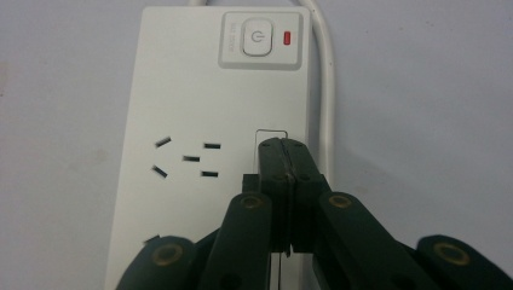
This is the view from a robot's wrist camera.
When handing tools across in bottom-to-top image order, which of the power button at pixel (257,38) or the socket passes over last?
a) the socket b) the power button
b
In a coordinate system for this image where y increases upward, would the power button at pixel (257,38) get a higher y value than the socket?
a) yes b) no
a
